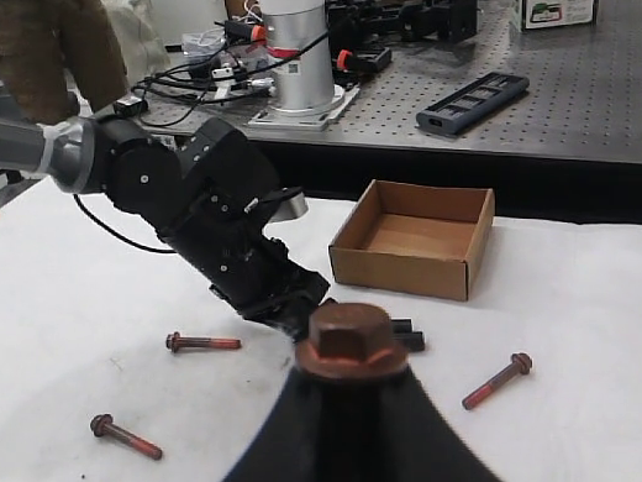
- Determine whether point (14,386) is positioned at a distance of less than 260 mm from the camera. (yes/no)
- No.
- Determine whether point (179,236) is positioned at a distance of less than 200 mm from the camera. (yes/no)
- No.
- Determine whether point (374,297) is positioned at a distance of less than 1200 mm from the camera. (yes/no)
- Yes.
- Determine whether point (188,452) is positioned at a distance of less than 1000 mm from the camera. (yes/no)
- Yes.
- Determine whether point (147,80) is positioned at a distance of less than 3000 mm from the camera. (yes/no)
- Yes.
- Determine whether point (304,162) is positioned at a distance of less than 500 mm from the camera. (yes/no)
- No.
